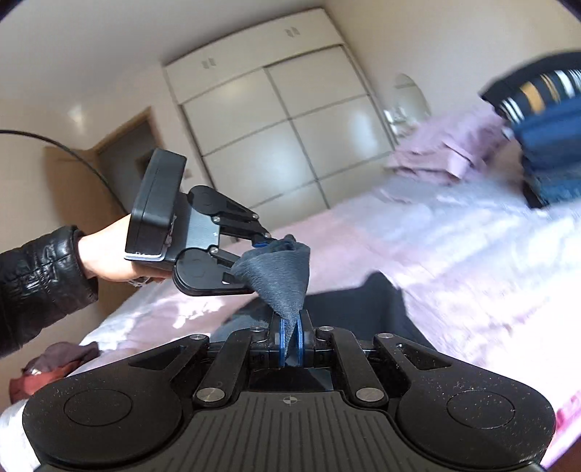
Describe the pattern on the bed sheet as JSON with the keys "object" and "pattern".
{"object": "bed sheet", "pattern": "floral"}
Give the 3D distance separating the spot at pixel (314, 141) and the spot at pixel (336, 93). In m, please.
0.51
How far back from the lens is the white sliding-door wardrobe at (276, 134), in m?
2.30
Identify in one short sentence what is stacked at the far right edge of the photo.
It is a pile of dark folded fabric, probably clothes.
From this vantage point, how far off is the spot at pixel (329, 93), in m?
2.15
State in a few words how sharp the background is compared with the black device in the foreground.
Blurrier than the foreground device
